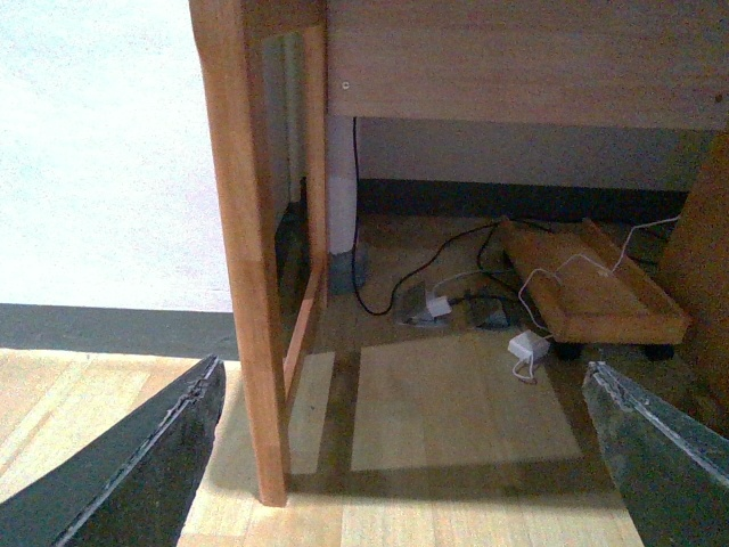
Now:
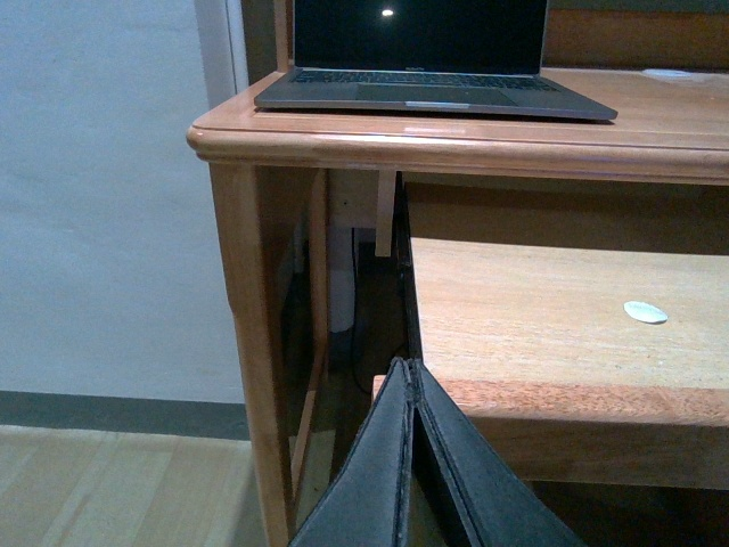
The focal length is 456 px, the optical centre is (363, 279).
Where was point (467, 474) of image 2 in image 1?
on the gripper
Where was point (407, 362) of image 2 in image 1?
on the gripper
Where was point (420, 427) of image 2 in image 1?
on the gripper
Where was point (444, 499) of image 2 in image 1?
on the gripper
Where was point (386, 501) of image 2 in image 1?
on the gripper
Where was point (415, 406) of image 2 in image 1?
on the gripper
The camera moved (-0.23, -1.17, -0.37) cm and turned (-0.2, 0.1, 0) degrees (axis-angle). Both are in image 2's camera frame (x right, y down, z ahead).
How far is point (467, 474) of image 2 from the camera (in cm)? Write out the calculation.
In image 1: it moves with the camera, so can't triangulate
Depth ~ 6.7 cm
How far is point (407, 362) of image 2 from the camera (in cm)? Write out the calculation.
In image 1: it moves with the camera, so can't triangulate
Depth ~ 9.6 cm
